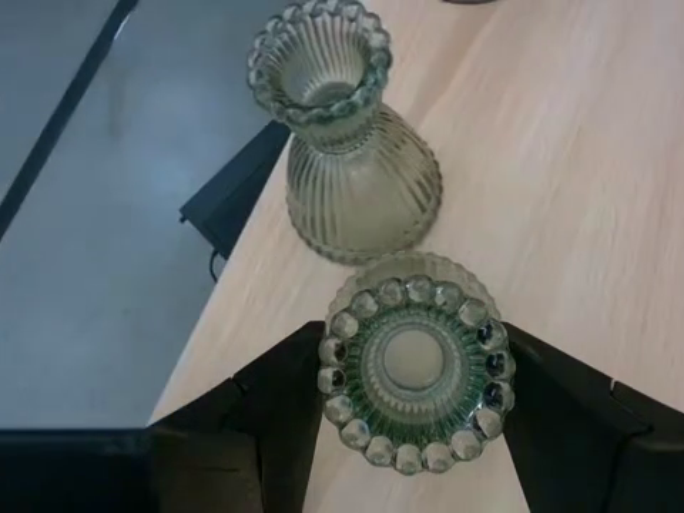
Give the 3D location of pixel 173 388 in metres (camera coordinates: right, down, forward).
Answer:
(-0.072, 0.056, 0.199)

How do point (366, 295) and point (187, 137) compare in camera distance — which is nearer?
point (366, 295)

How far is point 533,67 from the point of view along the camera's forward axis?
0.208 m

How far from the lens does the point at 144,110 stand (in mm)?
1460

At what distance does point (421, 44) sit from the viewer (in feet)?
0.725

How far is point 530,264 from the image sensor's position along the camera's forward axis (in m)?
0.185

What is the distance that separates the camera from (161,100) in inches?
57.49

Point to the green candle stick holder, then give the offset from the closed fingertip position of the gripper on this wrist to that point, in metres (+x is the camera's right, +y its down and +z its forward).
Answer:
(418, 362), offset (0.000, 0.001, -0.018)

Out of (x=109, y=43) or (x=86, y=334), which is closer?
(x=86, y=334)

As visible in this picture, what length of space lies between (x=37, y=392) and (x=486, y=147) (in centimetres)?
145.9

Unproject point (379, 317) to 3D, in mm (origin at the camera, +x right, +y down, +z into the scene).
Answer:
(8, 12, 93)

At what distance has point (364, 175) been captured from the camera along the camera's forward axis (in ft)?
0.523

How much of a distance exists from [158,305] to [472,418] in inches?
51.53

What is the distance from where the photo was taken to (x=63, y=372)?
1.280 metres

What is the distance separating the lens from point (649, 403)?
0.065m

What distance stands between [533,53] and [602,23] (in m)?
0.035

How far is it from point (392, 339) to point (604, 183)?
147mm

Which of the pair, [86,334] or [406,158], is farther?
[86,334]
